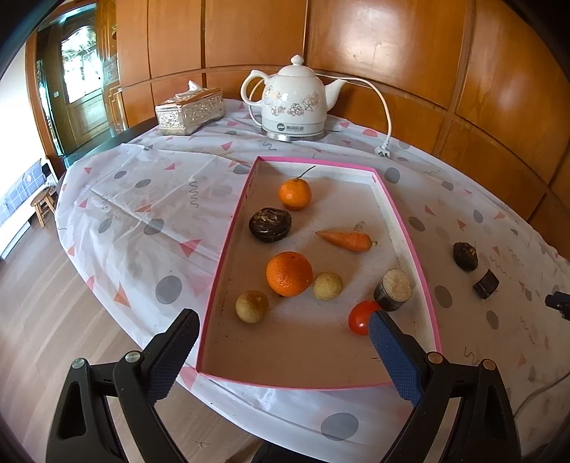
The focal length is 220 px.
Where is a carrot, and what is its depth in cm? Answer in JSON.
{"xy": [357, 242], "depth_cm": 21.9}
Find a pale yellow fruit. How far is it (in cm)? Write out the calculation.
Location: (252, 304)
Endpoints: (238, 296), (264, 315)
Size in the image = sqrt((264 - 238)**2 + (315 - 296)**2) = 32 px
Actual size ~ 2.4 cm
Distance from the camera = focal length * actual size / size in the image = 220 * 2.4 / 32 = 16.5 cm
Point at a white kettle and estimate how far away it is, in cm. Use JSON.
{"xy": [295, 102], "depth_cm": 36.7}
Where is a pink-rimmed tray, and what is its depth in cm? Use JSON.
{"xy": [303, 344], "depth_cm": 16.5}
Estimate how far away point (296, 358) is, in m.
0.157
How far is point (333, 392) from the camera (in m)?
0.143
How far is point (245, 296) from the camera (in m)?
0.167
